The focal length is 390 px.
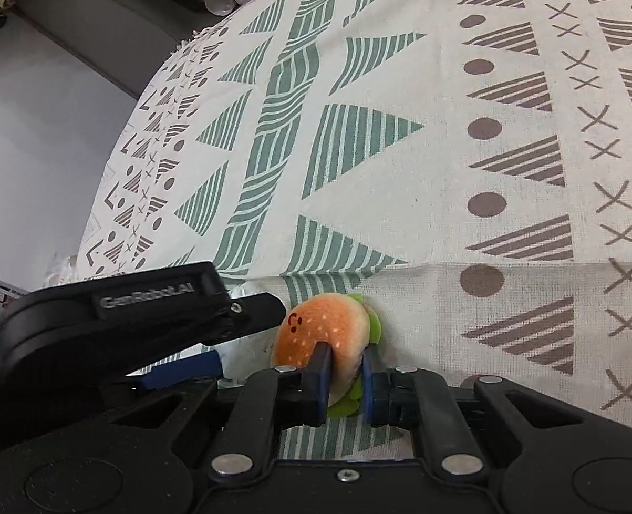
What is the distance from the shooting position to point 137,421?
0.074 meters

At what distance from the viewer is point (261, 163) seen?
290 mm

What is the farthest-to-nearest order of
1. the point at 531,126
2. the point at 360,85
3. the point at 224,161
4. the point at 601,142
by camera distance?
the point at 224,161 → the point at 360,85 → the point at 531,126 → the point at 601,142

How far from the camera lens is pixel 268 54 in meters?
0.357

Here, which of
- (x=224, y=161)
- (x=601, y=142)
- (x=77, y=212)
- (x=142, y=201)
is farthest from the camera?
(x=77, y=212)

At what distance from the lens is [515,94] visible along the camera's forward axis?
0.177 meters

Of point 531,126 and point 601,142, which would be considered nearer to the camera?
point 601,142

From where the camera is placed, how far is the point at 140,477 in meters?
0.050

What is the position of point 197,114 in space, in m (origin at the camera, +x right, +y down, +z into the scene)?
(-0.133, -0.156, 0.402)

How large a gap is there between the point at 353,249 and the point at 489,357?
0.086m

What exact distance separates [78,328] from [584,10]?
297mm

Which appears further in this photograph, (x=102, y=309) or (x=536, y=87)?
(x=536, y=87)

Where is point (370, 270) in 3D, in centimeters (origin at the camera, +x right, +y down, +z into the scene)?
(2.5, 0.6, 18.1)

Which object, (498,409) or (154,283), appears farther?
(154,283)

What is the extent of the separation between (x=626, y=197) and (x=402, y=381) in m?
0.127

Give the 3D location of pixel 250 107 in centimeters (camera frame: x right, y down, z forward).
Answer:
(-6.1, -13.5, 33.4)

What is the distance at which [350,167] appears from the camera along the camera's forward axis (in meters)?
0.218

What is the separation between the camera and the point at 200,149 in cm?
36.8

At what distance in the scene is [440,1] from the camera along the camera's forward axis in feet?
0.753

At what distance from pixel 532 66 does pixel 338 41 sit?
0.166 meters

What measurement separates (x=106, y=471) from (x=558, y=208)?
0.178m

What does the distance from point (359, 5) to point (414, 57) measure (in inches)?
4.53

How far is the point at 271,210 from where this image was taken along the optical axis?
0.802 ft
